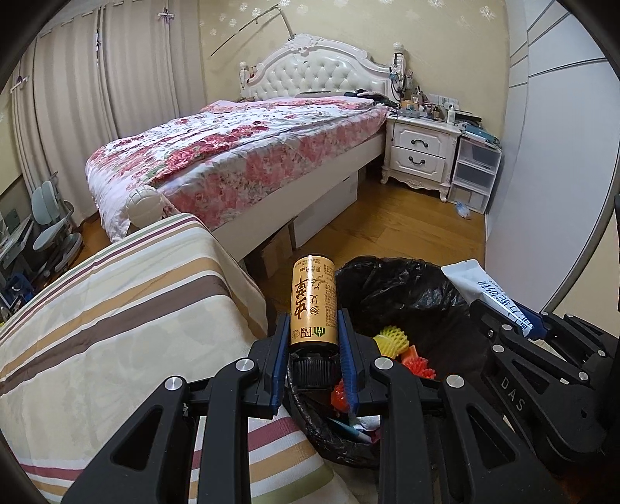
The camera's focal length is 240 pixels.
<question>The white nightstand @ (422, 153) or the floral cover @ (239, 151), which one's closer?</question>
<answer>floral cover</answer>
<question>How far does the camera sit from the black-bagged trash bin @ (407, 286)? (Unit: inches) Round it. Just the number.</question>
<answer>12</answer>
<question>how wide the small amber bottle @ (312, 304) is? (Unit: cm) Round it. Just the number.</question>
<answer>2</answer>
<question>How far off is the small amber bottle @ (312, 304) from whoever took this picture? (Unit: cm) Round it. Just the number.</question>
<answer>11</answer>
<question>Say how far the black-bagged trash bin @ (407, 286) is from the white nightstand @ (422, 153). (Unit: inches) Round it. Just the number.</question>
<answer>59</answer>
